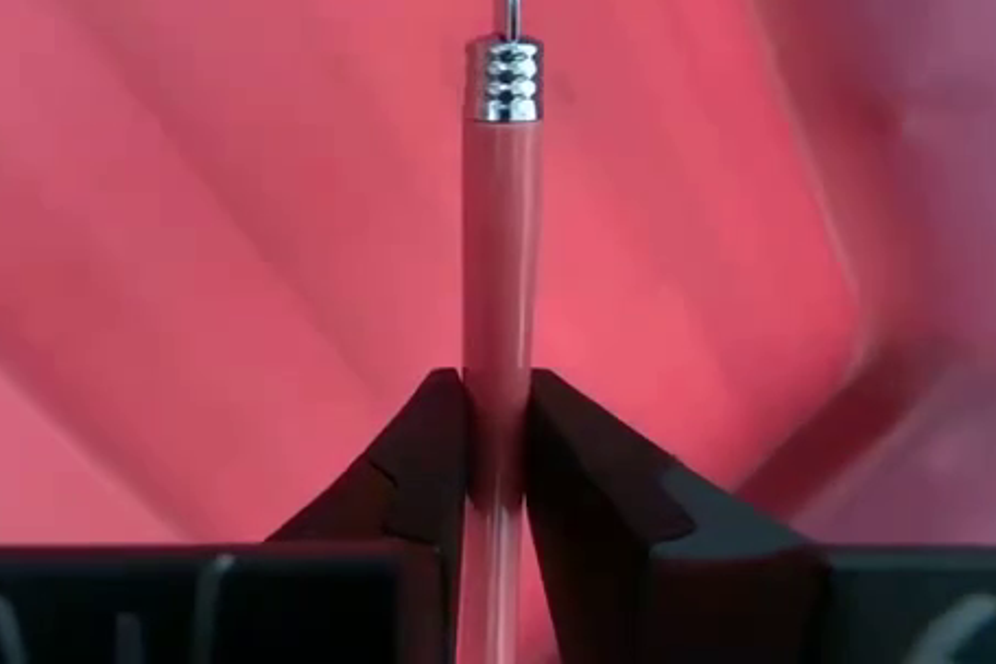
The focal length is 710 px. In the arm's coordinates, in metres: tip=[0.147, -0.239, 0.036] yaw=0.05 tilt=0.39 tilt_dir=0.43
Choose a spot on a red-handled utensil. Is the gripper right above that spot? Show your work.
Red-handled utensil: pixel (501, 252)
Where the gripper would land: (413, 323)
Offset right in the picture ~ -0.007 m (measured parallel to the ground, though from here the point appears right of the landing spot)
Offset up in the picture ~ 0.024 m
Picture right, in the arm's axes = (cos(yaw), sin(yaw)) = (cos(0.05), sin(0.05)) = (0.999, 0.050)
Picture up, in the arm's axes = (-sin(yaw), cos(yaw)) = (-0.050, 0.999)
Move = offset right * picture right + offset up * picture up = -0.007 * (0.999, 0.050) + 0.024 * (-0.050, 0.999) = (-0.008, 0.024) m
Goal = tip + move = (0.147, -0.239) + (-0.008, 0.024) = (0.139, -0.215) m
Length of the move = sqrt((-0.008)**2 + 0.024**2) = 0.025 m
Lined up (within 0.02 m)? 0.025 >= 0.02, so no
